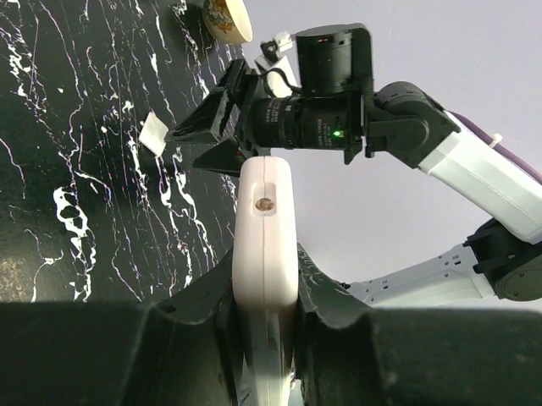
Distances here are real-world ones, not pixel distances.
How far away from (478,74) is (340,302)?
2.682 feet

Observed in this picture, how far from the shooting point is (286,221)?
0.090 meters

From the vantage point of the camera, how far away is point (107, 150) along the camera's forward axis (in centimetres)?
32.1

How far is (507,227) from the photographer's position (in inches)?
14.96

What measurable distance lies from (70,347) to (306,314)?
48mm

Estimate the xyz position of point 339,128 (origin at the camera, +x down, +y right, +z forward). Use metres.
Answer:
(-0.079, 0.067, 0.332)

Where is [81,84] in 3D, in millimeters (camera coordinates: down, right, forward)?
(-116, -181, 311)

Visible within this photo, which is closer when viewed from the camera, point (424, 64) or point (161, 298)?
point (161, 298)

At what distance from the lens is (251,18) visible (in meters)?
0.840

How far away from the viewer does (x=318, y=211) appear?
33.73 inches

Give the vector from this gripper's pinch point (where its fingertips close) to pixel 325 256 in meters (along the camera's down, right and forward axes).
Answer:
(0.114, 0.143, 0.723)

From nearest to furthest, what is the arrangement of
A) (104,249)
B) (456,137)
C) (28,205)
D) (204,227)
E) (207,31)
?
1. (28,205)
2. (104,249)
3. (456,137)
4. (204,227)
5. (207,31)

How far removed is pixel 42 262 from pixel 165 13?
0.412 meters

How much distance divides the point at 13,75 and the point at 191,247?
245 millimetres

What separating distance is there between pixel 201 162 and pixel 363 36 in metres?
0.245

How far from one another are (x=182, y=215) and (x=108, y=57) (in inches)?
7.61

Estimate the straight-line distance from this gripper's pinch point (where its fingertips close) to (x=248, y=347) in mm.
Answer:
61

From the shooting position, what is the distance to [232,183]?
22.27 inches

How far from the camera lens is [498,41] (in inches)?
26.98

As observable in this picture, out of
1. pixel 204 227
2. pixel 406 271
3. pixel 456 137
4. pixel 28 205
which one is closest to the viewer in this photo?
pixel 28 205

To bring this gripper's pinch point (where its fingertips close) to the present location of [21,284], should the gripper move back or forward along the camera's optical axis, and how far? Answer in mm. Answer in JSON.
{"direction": "forward", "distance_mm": 73}

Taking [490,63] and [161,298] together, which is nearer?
[161,298]

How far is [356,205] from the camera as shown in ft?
2.706

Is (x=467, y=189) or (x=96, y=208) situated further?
(x=467, y=189)

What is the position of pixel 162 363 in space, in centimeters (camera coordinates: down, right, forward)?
(2.0, -1.4, 4.2)

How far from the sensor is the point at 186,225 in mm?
417

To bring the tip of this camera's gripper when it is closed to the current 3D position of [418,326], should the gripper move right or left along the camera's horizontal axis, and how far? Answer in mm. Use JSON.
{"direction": "right", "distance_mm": 17}
